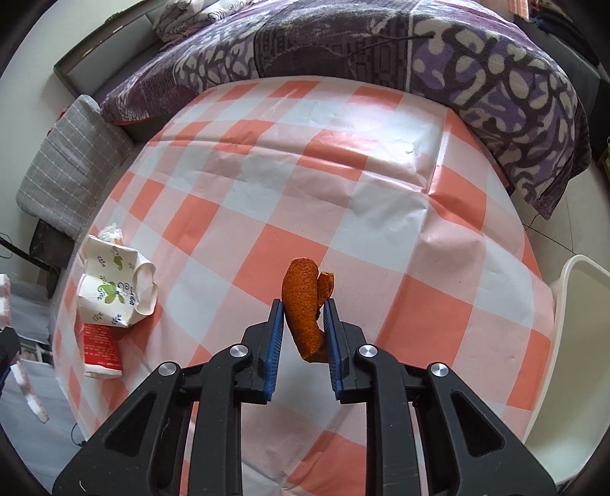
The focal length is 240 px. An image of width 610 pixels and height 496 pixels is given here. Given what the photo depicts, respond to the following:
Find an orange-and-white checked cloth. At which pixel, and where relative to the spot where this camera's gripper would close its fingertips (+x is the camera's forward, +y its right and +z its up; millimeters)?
(381, 191), offset (37, 56, 80)

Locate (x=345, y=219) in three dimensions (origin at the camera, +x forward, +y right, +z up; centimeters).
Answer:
(17.0, 3.0, 2.2)

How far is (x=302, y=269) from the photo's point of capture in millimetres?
118

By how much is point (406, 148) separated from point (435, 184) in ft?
0.142

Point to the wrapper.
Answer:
(101,347)

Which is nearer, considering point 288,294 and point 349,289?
point 288,294

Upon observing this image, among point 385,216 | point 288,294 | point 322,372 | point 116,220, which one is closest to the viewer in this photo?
point 288,294

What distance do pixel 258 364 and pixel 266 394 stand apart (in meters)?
0.012

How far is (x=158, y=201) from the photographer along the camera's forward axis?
0.815 ft

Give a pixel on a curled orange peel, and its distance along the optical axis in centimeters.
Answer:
(301, 290), 11.3 centimeters

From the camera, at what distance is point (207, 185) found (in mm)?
228

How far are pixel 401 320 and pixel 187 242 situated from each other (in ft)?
0.643

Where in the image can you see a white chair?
[572, 343]

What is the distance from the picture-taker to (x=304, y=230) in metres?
0.178

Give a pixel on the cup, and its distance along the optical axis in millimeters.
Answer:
(111, 290), 161 millimeters

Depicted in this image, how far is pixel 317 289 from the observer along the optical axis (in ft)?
0.384

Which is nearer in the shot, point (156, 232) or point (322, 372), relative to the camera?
point (322, 372)

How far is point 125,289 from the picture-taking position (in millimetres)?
171

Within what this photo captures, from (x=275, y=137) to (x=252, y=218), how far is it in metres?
0.091

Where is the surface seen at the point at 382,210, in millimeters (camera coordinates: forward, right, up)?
(161, 55, 28)

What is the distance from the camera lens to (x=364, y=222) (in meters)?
0.164

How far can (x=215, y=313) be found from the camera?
171 millimetres
